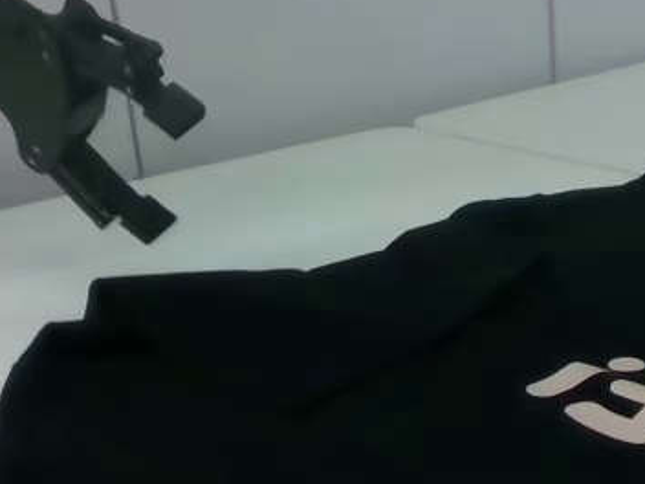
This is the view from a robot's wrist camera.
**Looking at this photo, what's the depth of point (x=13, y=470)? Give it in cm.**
It's roughly 40.1 cm from the lens.

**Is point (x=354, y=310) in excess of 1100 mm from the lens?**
no

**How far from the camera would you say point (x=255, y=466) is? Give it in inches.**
Approximately 15.4 in.

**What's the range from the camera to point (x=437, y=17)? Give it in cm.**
Roughly 100.4 cm from the viewpoint.

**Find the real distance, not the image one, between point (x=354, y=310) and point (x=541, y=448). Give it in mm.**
Best guess: 151 mm.

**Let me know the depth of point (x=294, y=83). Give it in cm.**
96.6 cm.

